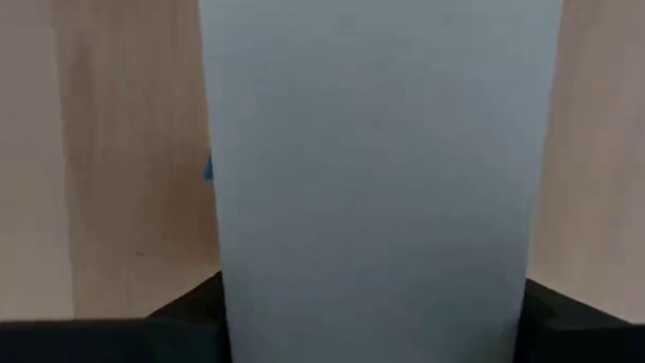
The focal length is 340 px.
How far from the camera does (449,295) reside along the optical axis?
61mm

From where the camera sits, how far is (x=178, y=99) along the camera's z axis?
103mm

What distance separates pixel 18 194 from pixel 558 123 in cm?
17.2

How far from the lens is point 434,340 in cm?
6.3

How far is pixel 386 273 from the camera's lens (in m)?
0.061

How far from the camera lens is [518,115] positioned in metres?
0.055

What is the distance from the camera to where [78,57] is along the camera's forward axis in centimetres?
10.0

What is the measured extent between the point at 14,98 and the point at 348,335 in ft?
0.382

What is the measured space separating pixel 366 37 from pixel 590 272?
0.398ft

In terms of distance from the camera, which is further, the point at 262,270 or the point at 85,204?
the point at 85,204

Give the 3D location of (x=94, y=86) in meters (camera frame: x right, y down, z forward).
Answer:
(-0.068, -0.028, 0.102)

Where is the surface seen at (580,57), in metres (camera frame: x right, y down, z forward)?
(0.080, -0.038, 0.105)

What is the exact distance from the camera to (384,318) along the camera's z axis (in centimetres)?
6.2

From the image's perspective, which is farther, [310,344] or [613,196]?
[613,196]

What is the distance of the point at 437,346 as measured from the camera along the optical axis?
0.063 metres

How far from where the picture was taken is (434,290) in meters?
0.061

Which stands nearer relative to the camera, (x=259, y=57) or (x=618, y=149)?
(x=259, y=57)

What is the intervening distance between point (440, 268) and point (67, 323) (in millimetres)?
54

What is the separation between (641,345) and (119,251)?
0.126 metres

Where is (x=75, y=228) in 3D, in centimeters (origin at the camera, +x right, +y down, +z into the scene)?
(-7.9, 1.5, 10.9)

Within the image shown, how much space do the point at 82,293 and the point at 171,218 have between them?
0.041 meters
